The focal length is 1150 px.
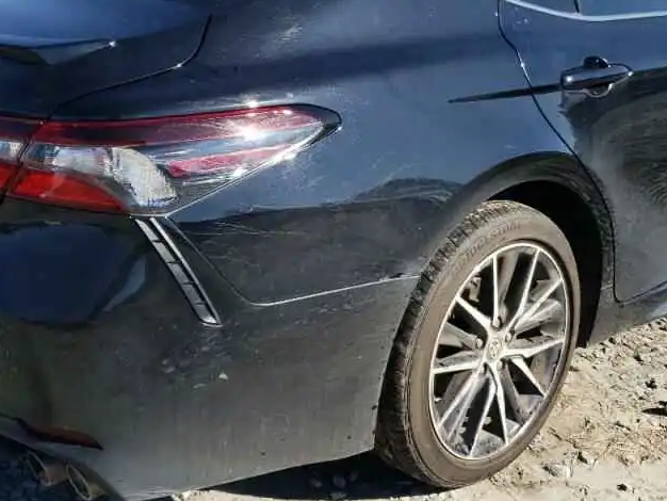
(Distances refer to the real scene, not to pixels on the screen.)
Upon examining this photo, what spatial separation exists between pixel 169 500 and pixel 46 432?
0.73 m

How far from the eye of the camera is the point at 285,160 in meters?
2.44

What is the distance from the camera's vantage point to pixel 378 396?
2776 millimetres

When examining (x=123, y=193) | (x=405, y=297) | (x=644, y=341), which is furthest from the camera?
(x=644, y=341)

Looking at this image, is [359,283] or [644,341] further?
[644,341]

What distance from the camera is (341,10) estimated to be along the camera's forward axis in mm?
2640

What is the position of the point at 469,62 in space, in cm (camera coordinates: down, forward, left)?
(-46, 281, -33)

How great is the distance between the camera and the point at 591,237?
328 cm

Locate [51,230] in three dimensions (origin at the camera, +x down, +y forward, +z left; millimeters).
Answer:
(-40, 2322, 570)

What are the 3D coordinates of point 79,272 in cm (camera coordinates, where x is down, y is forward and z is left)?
(4, 231, 51)

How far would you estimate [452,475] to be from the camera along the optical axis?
3.05 meters

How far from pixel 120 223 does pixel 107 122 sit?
205mm

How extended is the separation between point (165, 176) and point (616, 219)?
1492 mm

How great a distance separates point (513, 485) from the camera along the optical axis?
10.5ft

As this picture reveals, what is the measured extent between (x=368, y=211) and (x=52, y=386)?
0.77 m

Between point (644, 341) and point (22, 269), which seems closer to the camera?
point (22, 269)

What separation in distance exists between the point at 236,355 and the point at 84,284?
36 centimetres

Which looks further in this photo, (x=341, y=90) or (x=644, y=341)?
(x=644, y=341)

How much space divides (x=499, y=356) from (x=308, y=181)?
2.94 feet

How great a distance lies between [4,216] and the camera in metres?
2.36

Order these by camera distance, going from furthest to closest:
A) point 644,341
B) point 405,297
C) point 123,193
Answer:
point 644,341, point 405,297, point 123,193

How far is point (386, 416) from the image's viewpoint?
2851mm

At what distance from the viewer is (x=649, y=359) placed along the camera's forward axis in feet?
13.0
